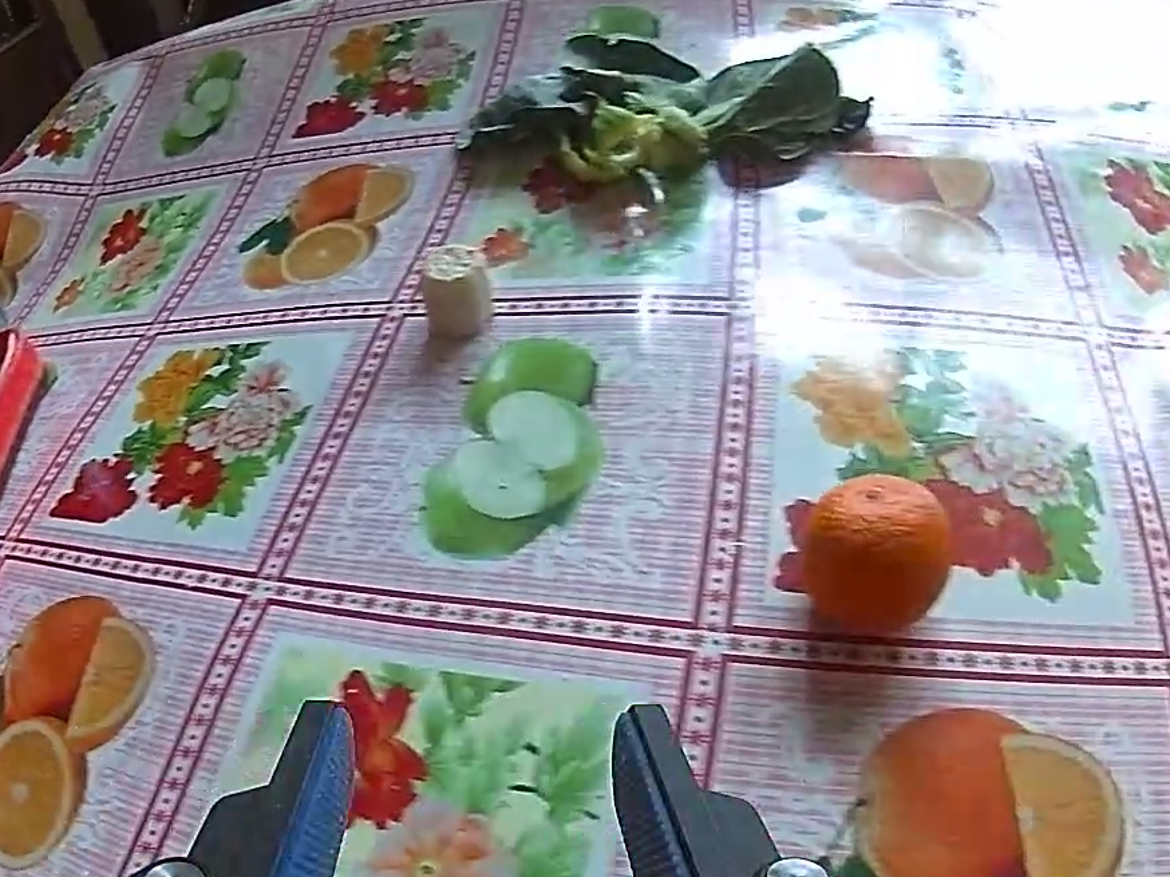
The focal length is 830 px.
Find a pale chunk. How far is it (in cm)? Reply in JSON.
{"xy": [458, 288], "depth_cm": 26.1}
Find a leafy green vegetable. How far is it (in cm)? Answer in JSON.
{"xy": [657, 114], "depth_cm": 29.3}
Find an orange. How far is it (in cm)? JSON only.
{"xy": [878, 553], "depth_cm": 15.9}
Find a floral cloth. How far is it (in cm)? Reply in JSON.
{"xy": [723, 392], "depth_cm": 23.4}
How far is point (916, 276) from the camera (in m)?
0.242
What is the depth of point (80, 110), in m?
0.461
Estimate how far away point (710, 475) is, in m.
0.216
